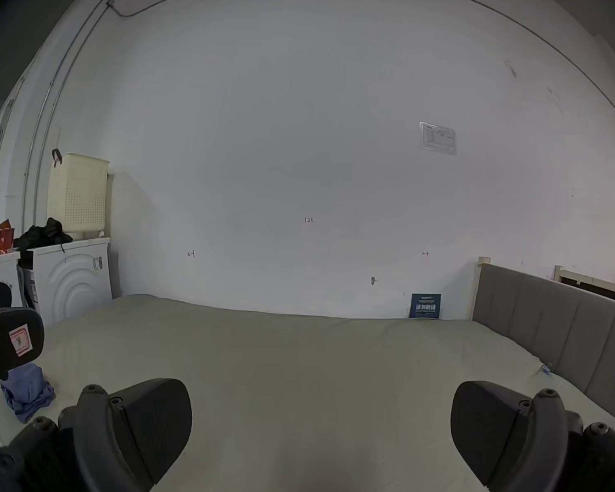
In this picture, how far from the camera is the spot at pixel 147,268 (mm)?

1224 millimeters

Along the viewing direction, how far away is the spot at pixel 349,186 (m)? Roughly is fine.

1.12 meters

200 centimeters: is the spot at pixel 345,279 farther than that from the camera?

Nope

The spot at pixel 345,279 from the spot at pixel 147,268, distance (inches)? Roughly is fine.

46 inches

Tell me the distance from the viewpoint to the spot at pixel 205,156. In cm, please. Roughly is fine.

116 centimeters

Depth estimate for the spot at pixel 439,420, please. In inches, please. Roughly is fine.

15 inches

